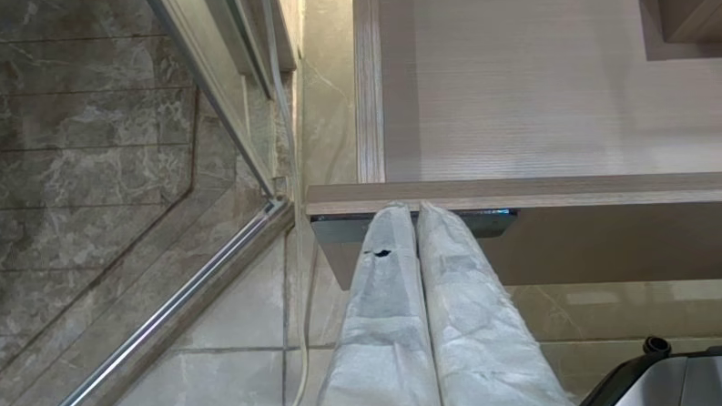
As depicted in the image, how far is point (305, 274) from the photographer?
0.748 metres

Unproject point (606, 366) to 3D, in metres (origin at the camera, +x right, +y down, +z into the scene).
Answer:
(0.295, 0.197, 0.702)

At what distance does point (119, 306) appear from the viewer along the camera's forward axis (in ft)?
2.336

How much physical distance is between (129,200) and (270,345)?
258mm

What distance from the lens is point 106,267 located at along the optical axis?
72.9 cm

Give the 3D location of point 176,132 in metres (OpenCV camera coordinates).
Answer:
(-0.243, -0.091, 0.799)

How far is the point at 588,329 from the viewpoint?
28.19 inches

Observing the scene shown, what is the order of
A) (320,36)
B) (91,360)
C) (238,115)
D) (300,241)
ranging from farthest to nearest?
1. (320,36)
2. (300,241)
3. (91,360)
4. (238,115)

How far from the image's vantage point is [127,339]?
69.4 centimetres

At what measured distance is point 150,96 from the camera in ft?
2.680

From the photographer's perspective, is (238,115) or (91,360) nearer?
(238,115)

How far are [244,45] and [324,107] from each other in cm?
19.3

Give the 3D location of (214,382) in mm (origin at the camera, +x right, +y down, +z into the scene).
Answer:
(-175, 215, 699)

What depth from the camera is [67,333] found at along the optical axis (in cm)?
70.2

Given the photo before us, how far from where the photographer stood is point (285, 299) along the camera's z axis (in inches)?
28.99

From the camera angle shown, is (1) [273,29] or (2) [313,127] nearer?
(1) [273,29]

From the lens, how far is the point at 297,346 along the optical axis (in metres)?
0.715

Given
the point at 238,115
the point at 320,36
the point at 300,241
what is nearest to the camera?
the point at 238,115

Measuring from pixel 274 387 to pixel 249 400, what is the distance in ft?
0.105

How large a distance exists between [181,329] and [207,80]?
1.221 ft

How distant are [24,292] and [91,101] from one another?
26.6 cm

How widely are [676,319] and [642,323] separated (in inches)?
1.65
